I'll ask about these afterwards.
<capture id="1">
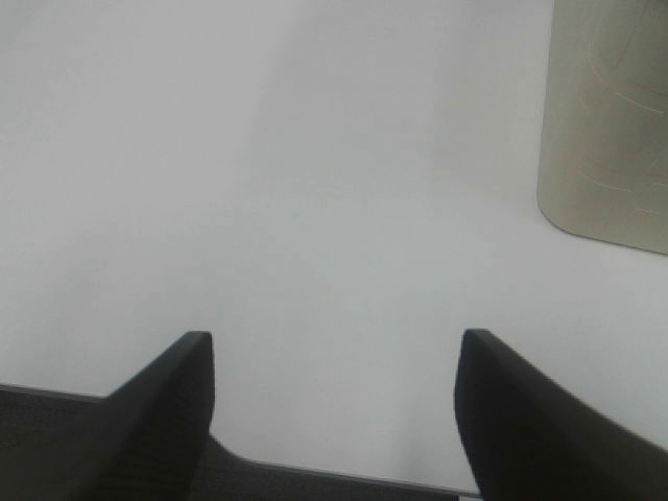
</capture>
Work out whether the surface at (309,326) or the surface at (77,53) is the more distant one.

The surface at (77,53)

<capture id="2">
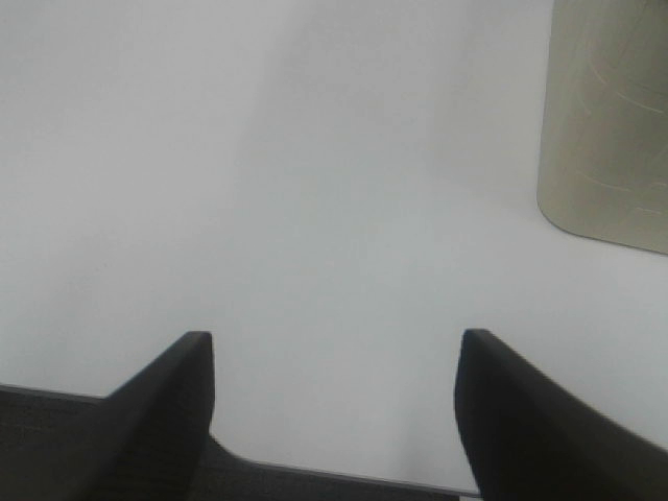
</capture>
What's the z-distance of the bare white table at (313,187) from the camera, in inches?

About 16.1 inches

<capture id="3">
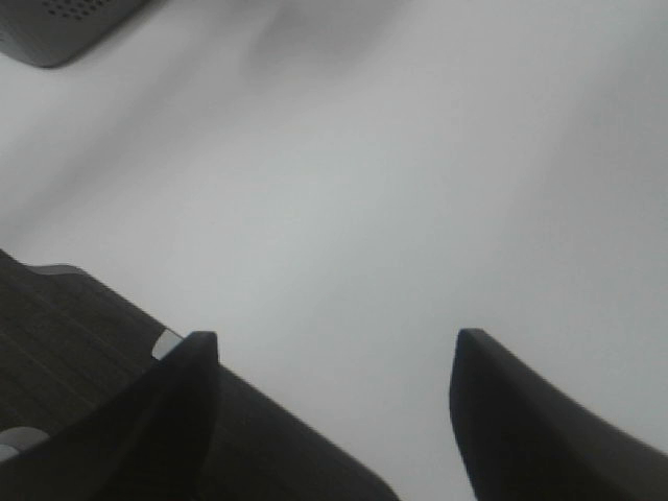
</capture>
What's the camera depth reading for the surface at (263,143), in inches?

About 18.4 inches

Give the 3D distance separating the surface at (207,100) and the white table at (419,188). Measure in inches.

About 9.0 inches

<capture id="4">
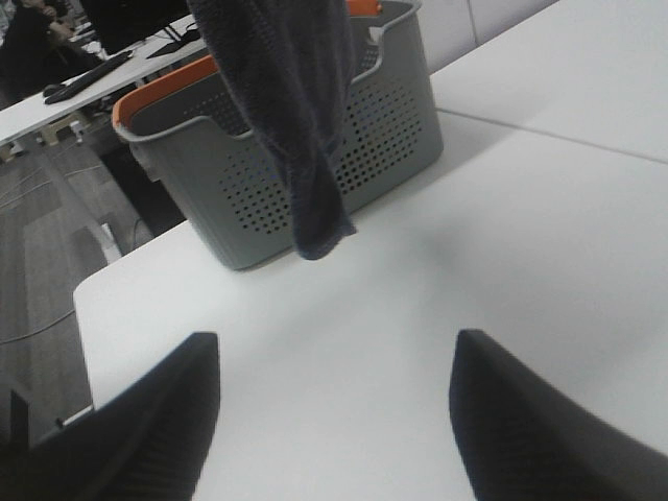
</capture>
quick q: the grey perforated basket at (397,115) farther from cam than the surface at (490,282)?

Yes

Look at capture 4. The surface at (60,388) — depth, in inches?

About 63.5 inches

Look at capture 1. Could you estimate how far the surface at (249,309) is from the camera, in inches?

About 13.9 inches

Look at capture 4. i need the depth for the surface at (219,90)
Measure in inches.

About 29.1 inches

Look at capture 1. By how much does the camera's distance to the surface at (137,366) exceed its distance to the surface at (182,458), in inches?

About 9.1 inches

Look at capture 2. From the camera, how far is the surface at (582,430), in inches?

About 3.1 inches

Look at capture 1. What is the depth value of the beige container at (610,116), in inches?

About 11.5 inches

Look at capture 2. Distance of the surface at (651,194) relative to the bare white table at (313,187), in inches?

About 9.0 inches

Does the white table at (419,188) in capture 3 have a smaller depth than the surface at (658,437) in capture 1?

No

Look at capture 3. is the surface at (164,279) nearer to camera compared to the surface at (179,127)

Yes

